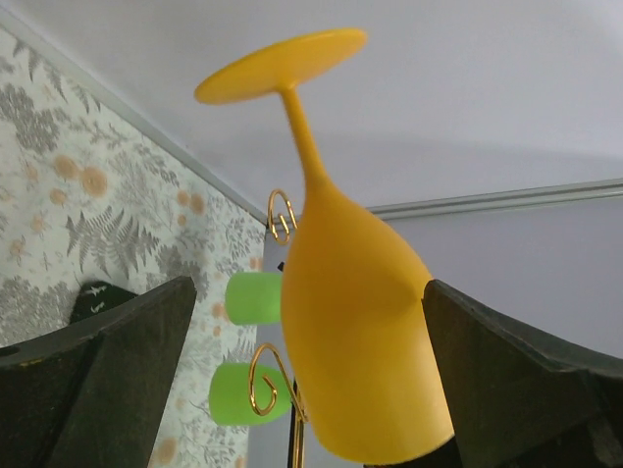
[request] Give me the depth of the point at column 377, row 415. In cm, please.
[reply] I'd estimate 15.4 centimeters.
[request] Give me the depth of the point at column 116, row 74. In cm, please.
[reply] I'd estimate 52.6 centimeters.
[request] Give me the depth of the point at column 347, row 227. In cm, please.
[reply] I'd estimate 16.2 centimeters.
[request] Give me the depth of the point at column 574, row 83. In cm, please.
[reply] I'd estimate 50.8 centimeters.
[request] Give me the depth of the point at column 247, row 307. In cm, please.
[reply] I'd estimate 54.9 centimeters.
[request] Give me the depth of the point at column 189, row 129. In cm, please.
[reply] I'd estimate 64.2 centimeters.
